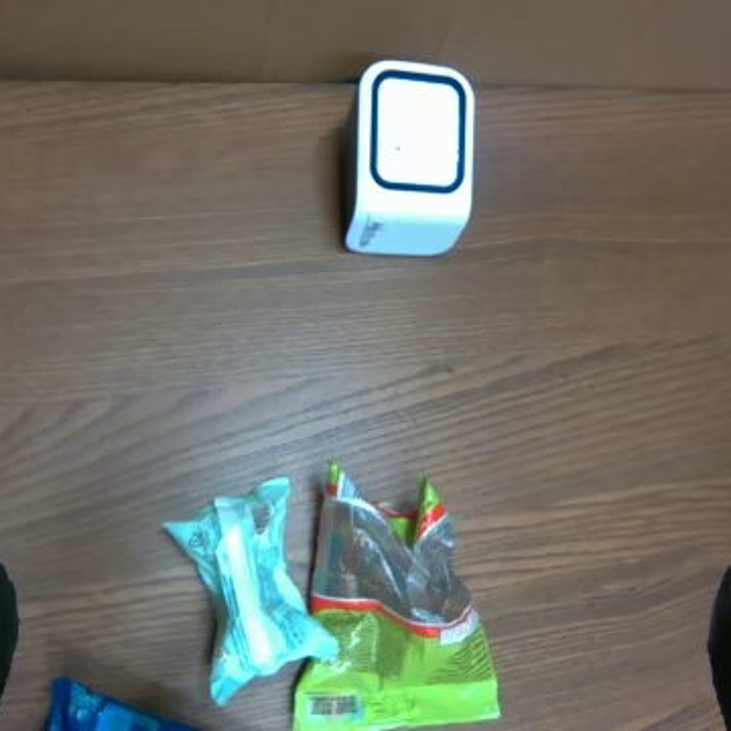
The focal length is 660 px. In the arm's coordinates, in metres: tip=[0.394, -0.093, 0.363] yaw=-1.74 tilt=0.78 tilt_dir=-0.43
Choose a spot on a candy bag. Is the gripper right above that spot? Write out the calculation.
Candy bag: at (232, 539)
Spot straight below the gripper: (211, 572)
Gap right in the image ≈ 0.011 m
Gap up in the image ≈ 0.020 m
Image right, in the arm's axes = (cos(yaw), sin(yaw)) = (cos(-1.74), sin(-1.74)) = (-0.168, -0.986)
Image up, in the arm's axes = (-sin(yaw), cos(yaw)) = (0.986, -0.168)
Move = gap right × image right + gap up × image up = 0.011 × (-0.168, -0.986) + 0.020 × (0.986, -0.168) = (0.018, -0.014) m
Target = tip + move = (0.394, -0.093) + (0.018, -0.014) = (0.412, -0.107) m
Length of the move = √(0.018² + (-0.014)²) = 0.023 m
Lined up (within 0.02 m)? 0.023 ≥ 0.02, so no
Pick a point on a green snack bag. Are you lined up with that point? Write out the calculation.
Green snack bag: at (407, 677)
Spot straight below the gripper: (211, 572)
Gap right in the image ≈ 0.128 m
Gap up in the image ≈ -0.063 m
Image right, in the arm's axes = (cos(yaw), sin(yaw)) = (cos(-1.74), sin(-1.74)) = (-0.168, -0.986)
Image up, in the arm's axes = (-sin(yaw), cos(yaw)) = (0.986, -0.168)
Move = gap right × image right + gap up × image up = 0.128 × (-0.168, -0.986) + (-0.063) × (0.986, -0.168) = (-0.084, -0.116) m
Target = tip + move = (0.394, -0.093) + (-0.084, -0.116) = (0.310, -0.209) m
Length of the move = √((-0.084)² + (-0.116)²) = 0.143 m
Lined up (within 0.02 m)? 0.143 ≥ 0.02, so no
